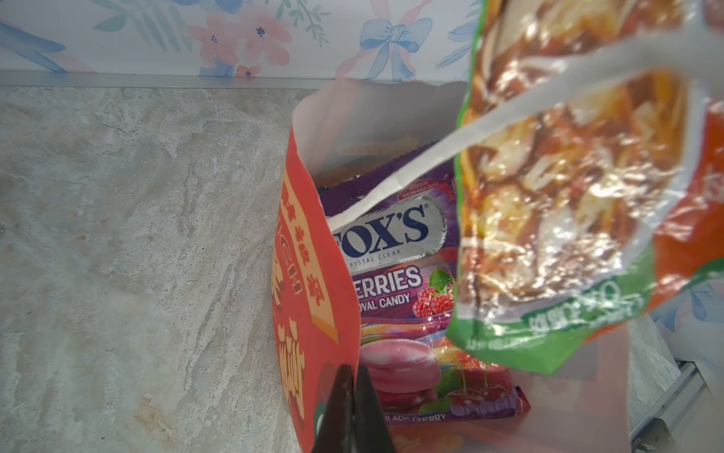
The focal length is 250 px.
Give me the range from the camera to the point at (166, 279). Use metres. 0.297 meters
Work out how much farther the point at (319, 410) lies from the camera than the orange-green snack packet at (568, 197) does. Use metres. 0.042 meters
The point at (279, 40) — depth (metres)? 0.404 meters
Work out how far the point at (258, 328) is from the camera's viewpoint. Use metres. 0.311 meters
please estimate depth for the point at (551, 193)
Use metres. 0.067 meters
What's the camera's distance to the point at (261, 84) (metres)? 0.433 meters
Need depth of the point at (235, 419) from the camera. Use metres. 0.277 meters
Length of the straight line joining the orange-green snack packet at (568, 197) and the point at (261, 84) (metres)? 0.482 meters
